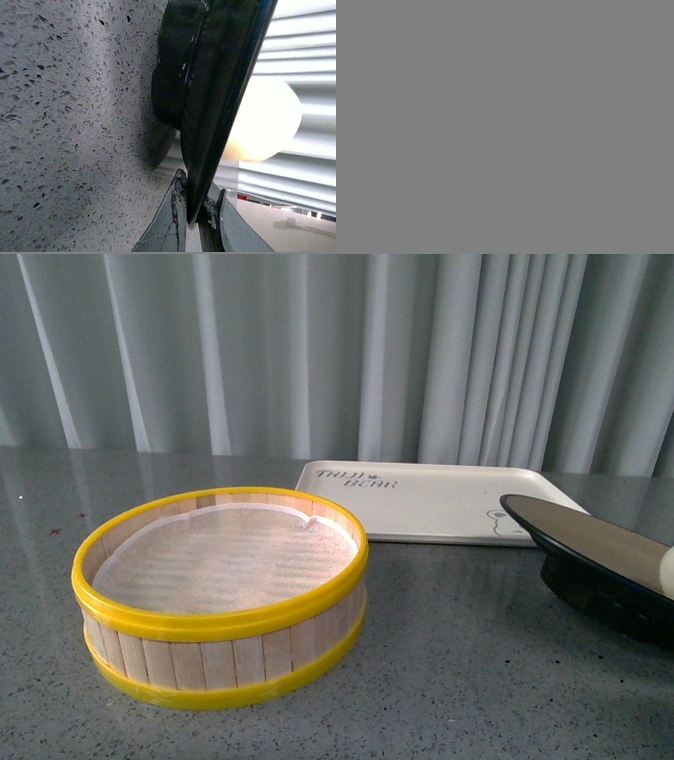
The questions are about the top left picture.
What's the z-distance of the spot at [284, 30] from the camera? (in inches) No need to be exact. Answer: about 19 in
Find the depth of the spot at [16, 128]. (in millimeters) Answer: about 75 mm
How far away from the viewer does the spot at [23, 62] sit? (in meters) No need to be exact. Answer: about 0.08 m
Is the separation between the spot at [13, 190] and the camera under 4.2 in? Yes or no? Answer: yes
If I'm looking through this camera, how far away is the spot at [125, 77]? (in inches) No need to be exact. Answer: about 5 in
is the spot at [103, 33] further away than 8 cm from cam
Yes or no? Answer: yes
